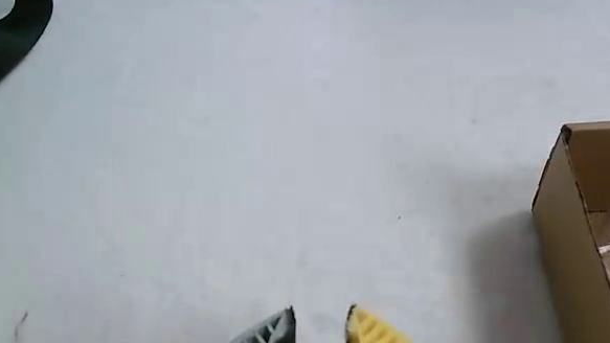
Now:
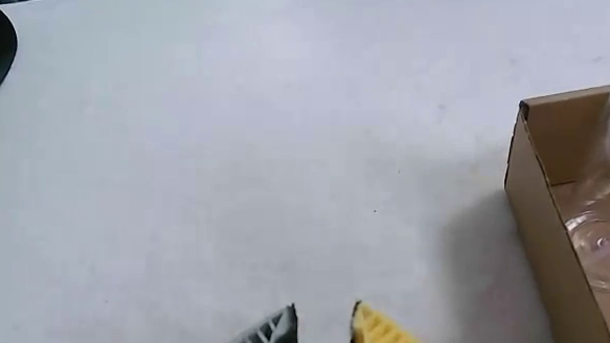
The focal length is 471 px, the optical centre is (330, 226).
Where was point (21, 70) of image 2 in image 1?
[54, 36]
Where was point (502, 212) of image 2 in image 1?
[527, 234]
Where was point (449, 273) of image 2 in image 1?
[468, 288]
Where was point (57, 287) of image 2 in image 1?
[71, 256]
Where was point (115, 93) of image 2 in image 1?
[147, 70]
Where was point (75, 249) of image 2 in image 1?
[94, 221]
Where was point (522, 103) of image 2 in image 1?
[565, 127]
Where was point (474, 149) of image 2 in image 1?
[504, 167]
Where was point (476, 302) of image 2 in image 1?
[493, 321]
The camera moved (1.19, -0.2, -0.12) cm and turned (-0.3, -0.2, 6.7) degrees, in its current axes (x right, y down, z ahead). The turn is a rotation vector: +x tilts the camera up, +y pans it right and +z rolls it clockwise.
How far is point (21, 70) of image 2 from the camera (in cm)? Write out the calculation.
Match in image 1: (54, 36)
Lens distortion: small
With the camera's turn undone = (54, 36) rotated by (0.3, 0.2, -6.7) degrees = (35, 67)
Parallax in x = 35 − 21 = 14 px
Pixels from centre = 35 − 330 = -295 px
Depth = (focal length × move right − pixels from centre × move ahead) ÷ parallax = (471 × 1.19 − (-295) × (-0.12)) ÷ 14 = (560.49 − 35.4) ÷ 14 = 525.09 ÷ 14 = 37.5 cm
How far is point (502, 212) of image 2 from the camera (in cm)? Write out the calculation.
Match in image 1: (527, 234)
Lens distortion: small
With the camera's turn undone = (527, 234) rotated by (0.3, 0.2, -6.7) degrees = (528, 208)
Parallax in x = 528 − 502 = 26 px
Pixels from centre = 528 − 330 = 198 px
Depth = (focal length × move right − pixels from centre × move ahead) ÷ parallax = (471 × 1.19 − 198 × (-0.12)) ÷ 26 = (560.49 − (-23.76)) ÷ 26 = 584.25 ÷ 26 = 22.5 cm
